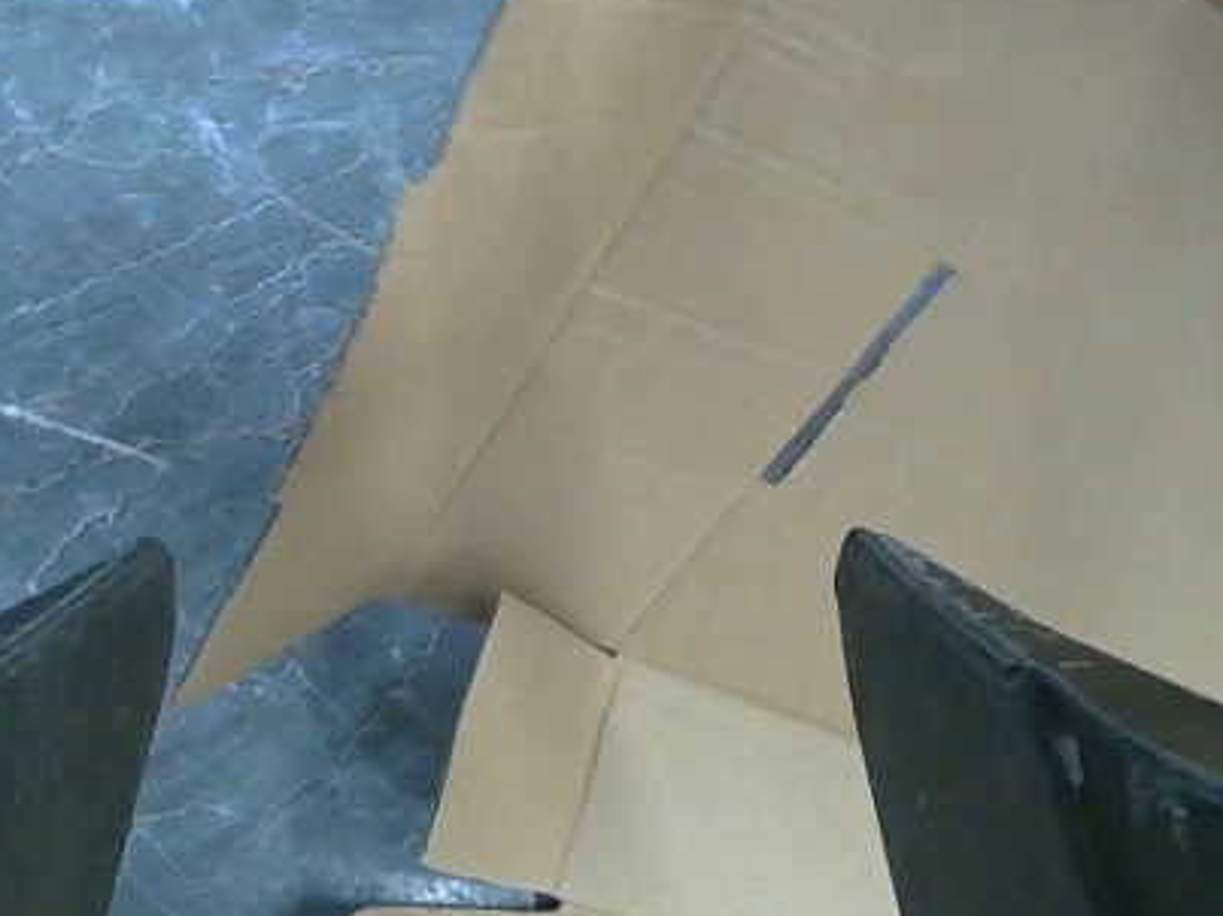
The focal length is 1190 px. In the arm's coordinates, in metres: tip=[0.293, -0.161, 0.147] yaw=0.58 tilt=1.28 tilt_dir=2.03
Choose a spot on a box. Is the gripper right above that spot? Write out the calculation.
Box: pixel (854, 201)
Going straight down, the gripper lands at: (292, 713)
Error right in the image ≈ 0.068 m
Error up in the image ≈ 0.073 m
Image right, in the arm's axes = (cos(yaw), sin(yaw)) = (cos(0.58), sin(0.58)) = (0.836, 0.548)
Image up, in the arm's axes = (-sin(yaw), cos(yaw)) = (-0.548, 0.836)
Move = error right * image right + error up * image up = 0.068 * (0.836, 0.548) + 0.073 * (-0.548, 0.836) = (0.017, 0.098) m
Target = tip + move = (0.293, -0.161) + (0.017, 0.098) = (0.310, -0.063) m
Distance to move = sqrt(0.017^2 + 0.098^2) = 0.099 m
Lined up (within 0.02 m)? 0.099 >= 0.02, so no
